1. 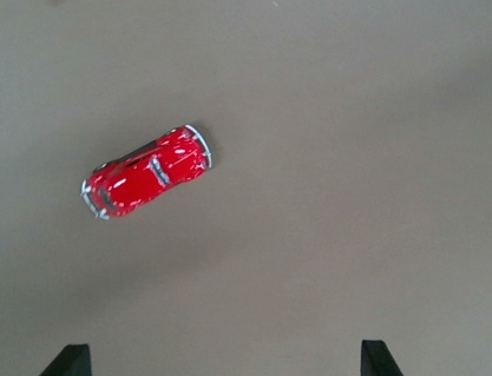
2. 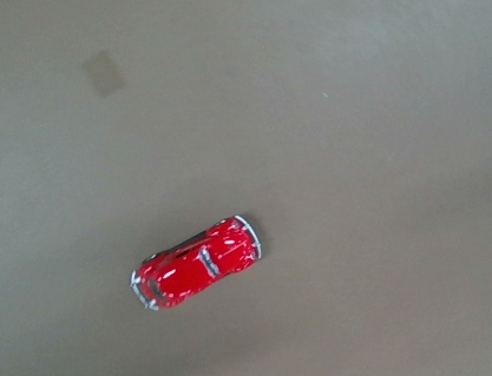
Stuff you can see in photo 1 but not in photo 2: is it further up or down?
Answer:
Down
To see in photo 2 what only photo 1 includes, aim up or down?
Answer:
Down
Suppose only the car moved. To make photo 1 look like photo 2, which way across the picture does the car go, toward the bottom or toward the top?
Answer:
Toward the bottom
